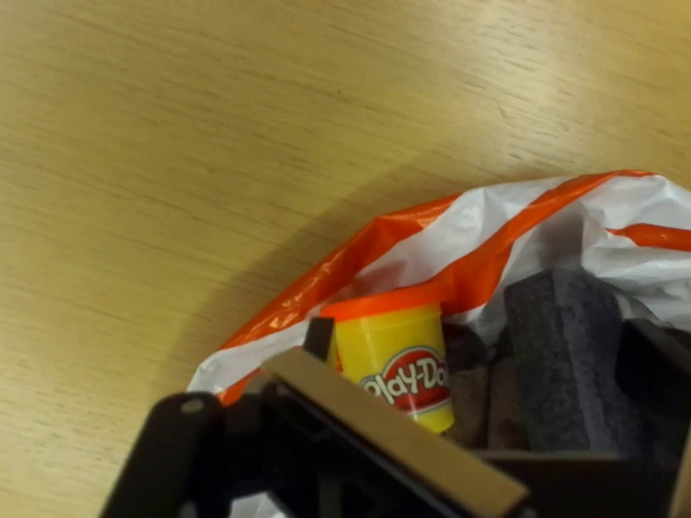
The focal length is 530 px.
[INFO] the orange lid seen at (385, 302) distance from lens: 18.6 cm
[INFO] camera range to the grained table seen at (133, 179): 24.6 cm
[INFO] camera-to-white-lettered red label seen at (416, 380) distance: 18.8 cm
[INFO] distance to the spot at (587, 34) minus distance to the orange-lidded yellow tub seen at (392, 347): 3.7 cm
[INFO] far object the dark grey block seen at (568, 360) vs the spot at (332, 164): the spot at (332, 164)
